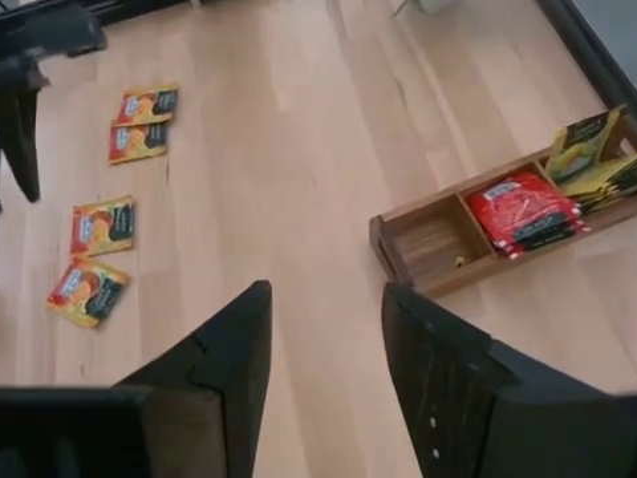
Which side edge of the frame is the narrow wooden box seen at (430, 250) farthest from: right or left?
Left.
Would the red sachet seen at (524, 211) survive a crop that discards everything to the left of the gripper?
Yes.
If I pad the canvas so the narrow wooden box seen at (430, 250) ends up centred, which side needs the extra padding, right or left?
Right.
